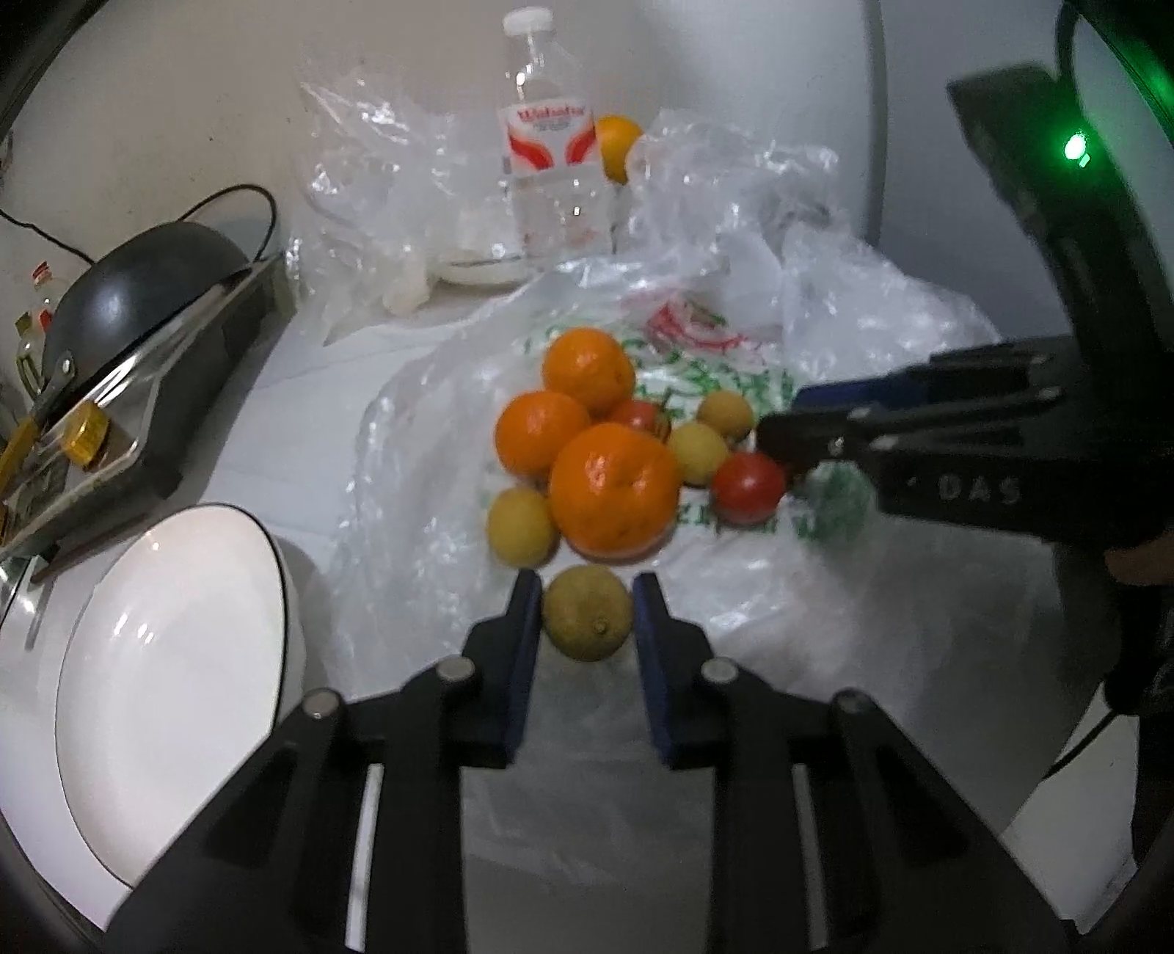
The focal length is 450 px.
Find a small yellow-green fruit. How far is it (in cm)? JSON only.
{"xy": [588, 613], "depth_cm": 10.5}
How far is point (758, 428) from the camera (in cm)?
15.8
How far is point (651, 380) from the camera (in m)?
0.23
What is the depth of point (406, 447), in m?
0.15
